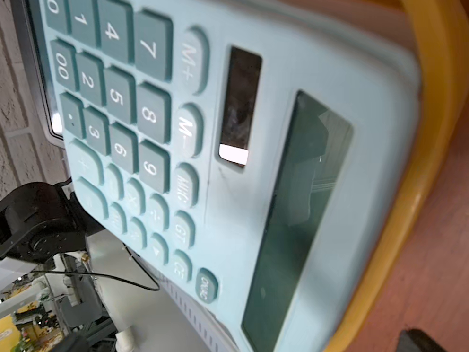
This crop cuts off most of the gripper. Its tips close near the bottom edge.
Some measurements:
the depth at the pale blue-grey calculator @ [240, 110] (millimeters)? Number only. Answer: 89
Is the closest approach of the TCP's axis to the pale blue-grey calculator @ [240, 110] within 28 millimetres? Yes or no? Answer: No.
